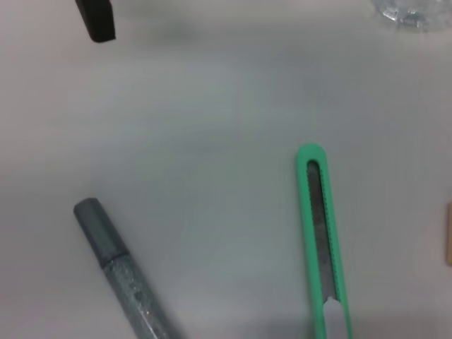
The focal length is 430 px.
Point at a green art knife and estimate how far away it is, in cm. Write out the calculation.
Pixel: (325, 275)
Edge pixels: (304, 245), (338, 240)
Span in the image = sqrt((338 - 304)^2 + (245 - 240)^2) = 34 px
True span: about 1.6 cm
Depth = focal length * true span / span in the image = 430 * 1.6 / 34 = 20.2 cm
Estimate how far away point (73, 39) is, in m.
0.250
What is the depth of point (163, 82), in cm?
23.9
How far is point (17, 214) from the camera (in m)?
0.208
